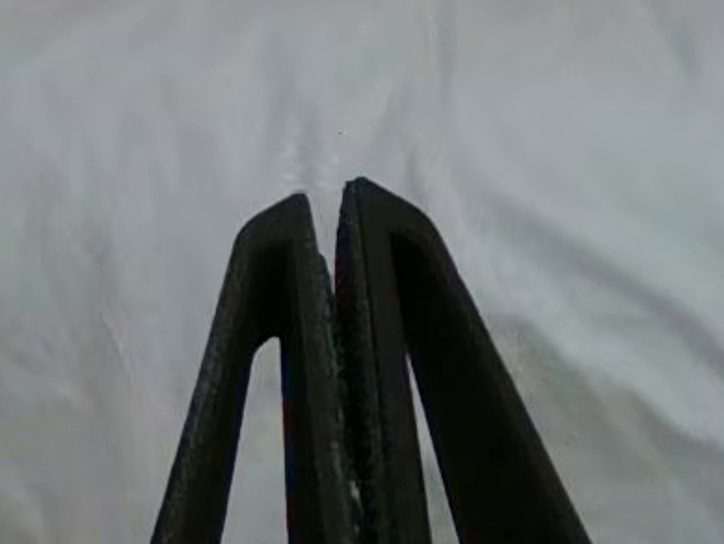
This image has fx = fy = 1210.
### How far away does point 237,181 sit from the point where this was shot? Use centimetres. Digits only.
57.4

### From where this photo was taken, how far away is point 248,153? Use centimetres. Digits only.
57.9

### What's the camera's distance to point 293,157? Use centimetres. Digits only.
57.6

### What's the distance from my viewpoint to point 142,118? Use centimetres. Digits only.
59.5

